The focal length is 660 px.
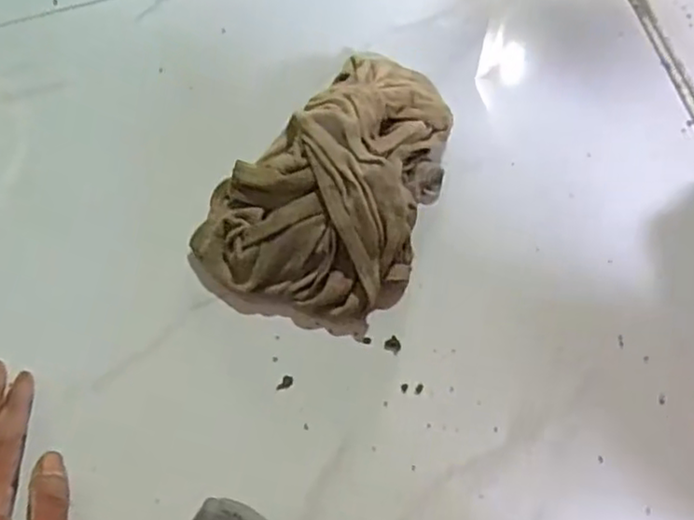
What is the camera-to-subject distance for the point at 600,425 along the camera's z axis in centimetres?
42.6

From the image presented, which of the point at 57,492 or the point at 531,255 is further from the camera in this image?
the point at 531,255

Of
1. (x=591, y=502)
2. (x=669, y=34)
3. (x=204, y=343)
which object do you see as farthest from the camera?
(x=669, y=34)

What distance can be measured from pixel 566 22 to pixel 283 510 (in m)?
0.420

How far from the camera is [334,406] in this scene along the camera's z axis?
0.433m

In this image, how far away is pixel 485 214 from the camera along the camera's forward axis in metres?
0.476

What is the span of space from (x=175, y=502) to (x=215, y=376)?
3.25 inches

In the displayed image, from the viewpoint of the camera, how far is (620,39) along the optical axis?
521 mm

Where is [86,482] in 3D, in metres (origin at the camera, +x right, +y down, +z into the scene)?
(-0.167, 0.143, 0.426)

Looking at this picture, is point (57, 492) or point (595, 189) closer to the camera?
point (57, 492)

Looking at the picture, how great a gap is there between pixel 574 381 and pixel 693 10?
322 mm

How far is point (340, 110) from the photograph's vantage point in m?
0.430

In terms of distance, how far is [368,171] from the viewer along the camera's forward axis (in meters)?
0.423

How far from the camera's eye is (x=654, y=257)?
1.513 feet

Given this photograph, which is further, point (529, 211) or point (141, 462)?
point (529, 211)

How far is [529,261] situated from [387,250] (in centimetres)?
10.4

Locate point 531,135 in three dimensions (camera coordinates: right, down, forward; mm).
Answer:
(138, -94, 499)

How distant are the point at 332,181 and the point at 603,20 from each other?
10.67 inches

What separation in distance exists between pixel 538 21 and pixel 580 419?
1.012 ft

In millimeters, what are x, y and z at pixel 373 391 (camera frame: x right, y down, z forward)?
(17, 86, 435)

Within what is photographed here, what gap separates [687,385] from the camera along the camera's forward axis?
0.431 m

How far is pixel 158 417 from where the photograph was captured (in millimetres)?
440

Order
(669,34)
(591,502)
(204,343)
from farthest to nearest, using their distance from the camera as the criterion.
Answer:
1. (669,34)
2. (204,343)
3. (591,502)
